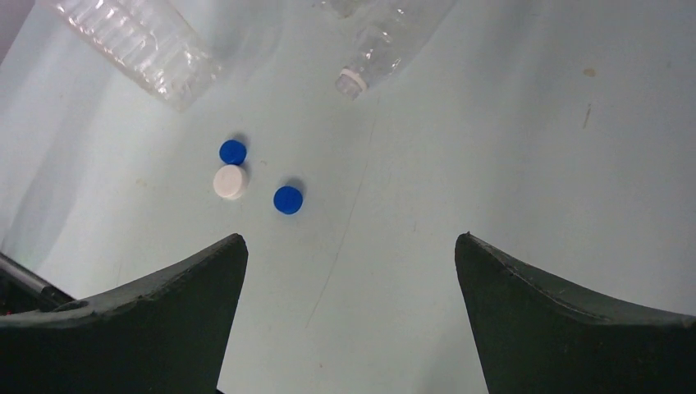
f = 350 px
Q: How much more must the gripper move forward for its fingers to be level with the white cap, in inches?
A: 7.6
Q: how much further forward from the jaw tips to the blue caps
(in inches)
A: 8.8
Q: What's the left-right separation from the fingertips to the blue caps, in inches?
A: left 5.5
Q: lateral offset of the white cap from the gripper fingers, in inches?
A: left 5.5
